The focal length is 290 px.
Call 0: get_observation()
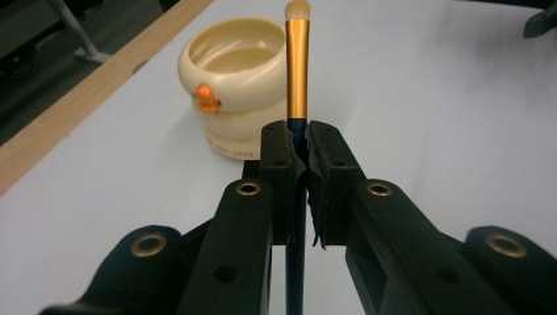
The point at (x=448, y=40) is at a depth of 37 cm.
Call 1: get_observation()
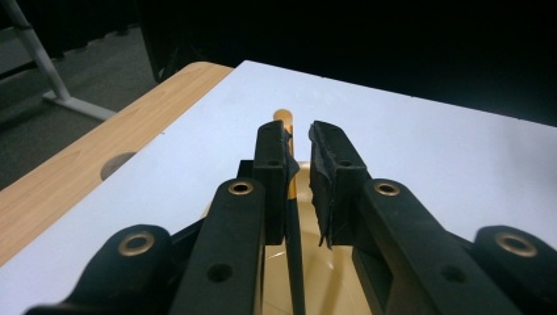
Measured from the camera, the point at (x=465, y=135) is 33 cm away.
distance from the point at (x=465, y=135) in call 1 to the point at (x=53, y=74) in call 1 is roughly 161 cm
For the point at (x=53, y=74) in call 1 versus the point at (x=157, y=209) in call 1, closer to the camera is the point at (x=157, y=209) in call 1.
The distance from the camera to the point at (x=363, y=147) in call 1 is 31 cm.
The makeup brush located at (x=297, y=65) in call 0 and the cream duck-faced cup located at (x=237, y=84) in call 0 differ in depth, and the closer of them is the makeup brush.
